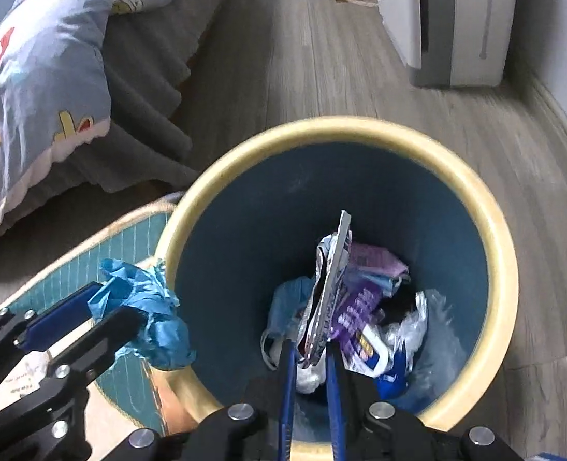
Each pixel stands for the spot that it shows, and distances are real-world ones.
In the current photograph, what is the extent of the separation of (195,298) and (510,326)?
0.236m

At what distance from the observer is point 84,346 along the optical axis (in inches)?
4.44

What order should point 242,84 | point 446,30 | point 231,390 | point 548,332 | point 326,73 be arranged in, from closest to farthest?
point 231,390
point 548,332
point 446,30
point 326,73
point 242,84

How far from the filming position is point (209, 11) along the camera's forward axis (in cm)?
87.1

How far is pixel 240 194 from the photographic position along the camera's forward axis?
28.2cm

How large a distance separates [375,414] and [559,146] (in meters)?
0.679

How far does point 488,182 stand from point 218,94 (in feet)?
2.296

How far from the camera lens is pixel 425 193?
0.245m

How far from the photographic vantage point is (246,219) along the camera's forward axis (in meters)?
0.301

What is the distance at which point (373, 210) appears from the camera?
322 millimetres

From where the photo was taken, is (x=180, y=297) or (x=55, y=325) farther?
(x=180, y=297)

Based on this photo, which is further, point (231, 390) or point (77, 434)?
point (231, 390)

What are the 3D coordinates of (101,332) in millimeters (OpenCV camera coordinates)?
(-83, 43, 122)

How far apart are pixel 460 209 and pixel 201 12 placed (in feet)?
3.208

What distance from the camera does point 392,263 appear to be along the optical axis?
0.366 metres

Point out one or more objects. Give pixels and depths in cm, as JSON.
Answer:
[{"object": "wrapper", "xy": [328, 288], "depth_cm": 13.2}]

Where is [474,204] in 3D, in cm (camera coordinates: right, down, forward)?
(13.0, -2.2, 19.2)

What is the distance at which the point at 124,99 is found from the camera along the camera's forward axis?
451 mm
